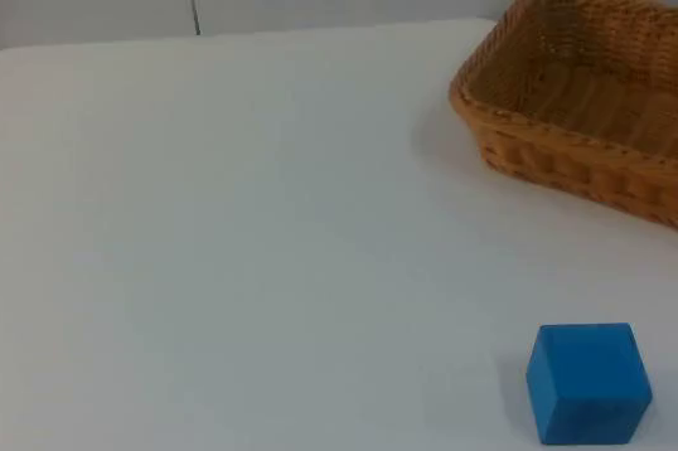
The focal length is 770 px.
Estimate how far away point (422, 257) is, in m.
0.542
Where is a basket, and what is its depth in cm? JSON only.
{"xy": [577, 139], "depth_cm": 51.3}
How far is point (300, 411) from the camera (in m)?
0.466
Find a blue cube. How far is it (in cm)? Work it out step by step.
Position in the image: (587, 384)
Edge pixels: (527, 385), (649, 383)
Span in pixels = √((649 - 527)² + (385 - 383)²) = 122 px
Physical span ≈ 6.8 cm
Depth = focal length · physical span / span in pixels = 770 · 6.8 / 122 = 42.9 cm
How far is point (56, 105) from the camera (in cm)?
68.7
